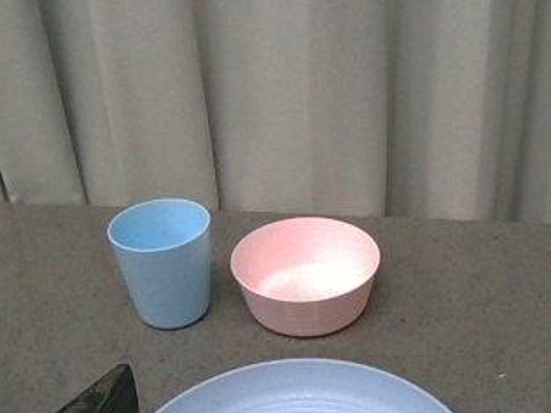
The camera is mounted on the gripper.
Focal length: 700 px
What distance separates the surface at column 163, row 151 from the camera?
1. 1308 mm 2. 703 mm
2

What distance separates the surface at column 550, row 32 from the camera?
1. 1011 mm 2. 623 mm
2

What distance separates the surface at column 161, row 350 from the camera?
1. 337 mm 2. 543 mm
2

